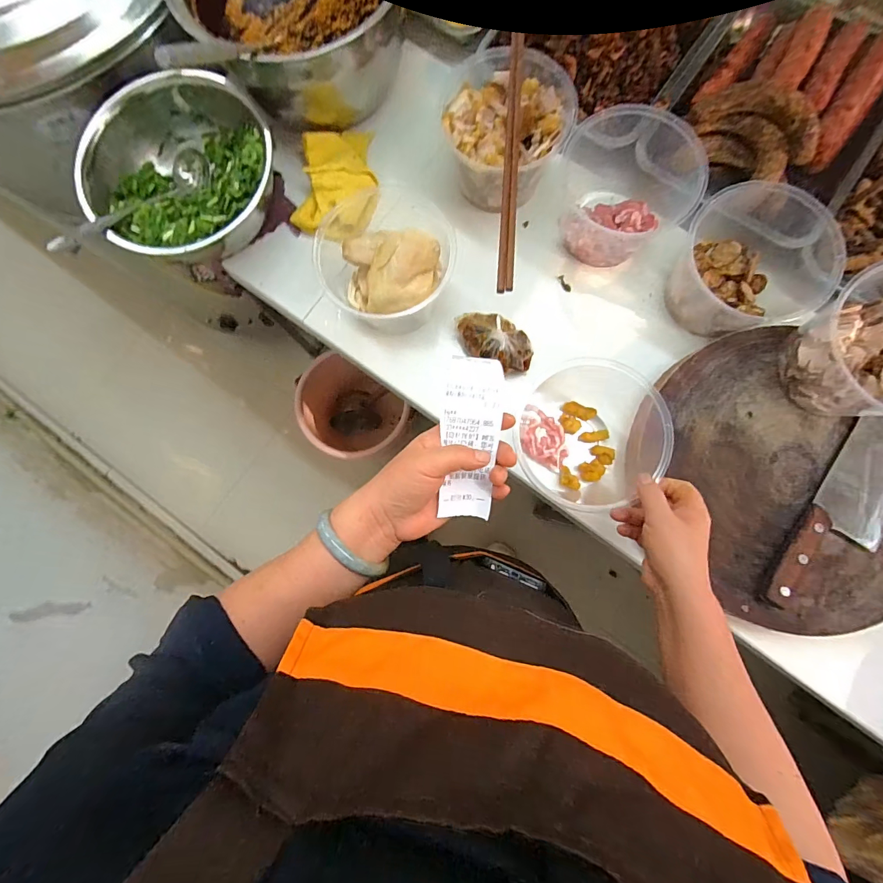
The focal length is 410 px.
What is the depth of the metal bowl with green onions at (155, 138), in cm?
57.5
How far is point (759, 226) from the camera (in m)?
0.467
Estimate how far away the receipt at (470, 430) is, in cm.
36.4
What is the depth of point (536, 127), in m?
0.497
